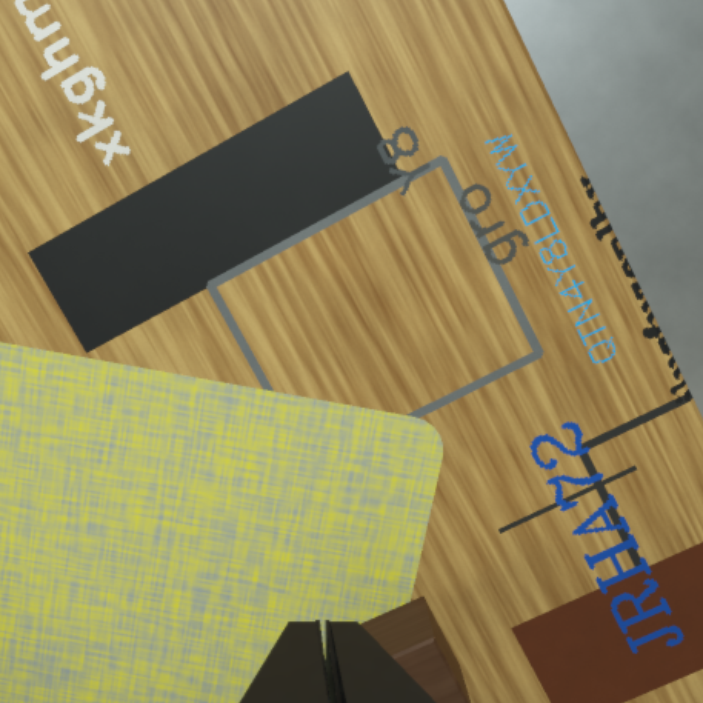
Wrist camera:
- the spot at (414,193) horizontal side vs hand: Right.
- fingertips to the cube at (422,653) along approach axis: 0.118 m.
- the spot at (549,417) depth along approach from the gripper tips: 0.145 m.
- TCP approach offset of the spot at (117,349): 0.152 m.
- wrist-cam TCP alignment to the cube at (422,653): Right: 0.042 m; down: 0.068 m.
